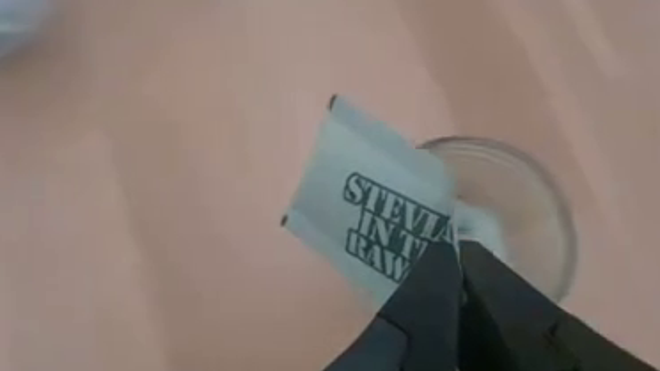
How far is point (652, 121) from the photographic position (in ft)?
0.868

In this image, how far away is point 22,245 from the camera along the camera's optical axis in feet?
0.750

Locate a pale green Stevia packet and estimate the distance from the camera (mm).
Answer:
(371, 203), 107 mm

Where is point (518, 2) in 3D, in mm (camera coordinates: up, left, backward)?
(92, -95, -280)

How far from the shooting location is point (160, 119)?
0.248m

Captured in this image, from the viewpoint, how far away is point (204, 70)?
0.257 m

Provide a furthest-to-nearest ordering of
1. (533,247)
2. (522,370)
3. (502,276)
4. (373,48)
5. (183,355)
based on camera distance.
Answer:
(373,48), (533,247), (183,355), (502,276), (522,370)

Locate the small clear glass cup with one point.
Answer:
(517, 228)

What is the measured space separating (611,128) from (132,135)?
0.705 feet

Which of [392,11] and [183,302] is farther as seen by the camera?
[392,11]

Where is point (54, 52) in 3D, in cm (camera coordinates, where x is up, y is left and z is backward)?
(5.6, 11.6, -25.4)

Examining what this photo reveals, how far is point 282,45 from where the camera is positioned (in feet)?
0.864

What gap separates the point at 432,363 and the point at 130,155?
0.668 feet

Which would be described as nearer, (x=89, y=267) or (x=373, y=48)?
(x=89, y=267)

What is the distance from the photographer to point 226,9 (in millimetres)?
267

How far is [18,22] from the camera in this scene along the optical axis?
0.242m

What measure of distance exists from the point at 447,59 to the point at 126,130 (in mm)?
145

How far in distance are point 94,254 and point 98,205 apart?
20 millimetres

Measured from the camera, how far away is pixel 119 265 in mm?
228
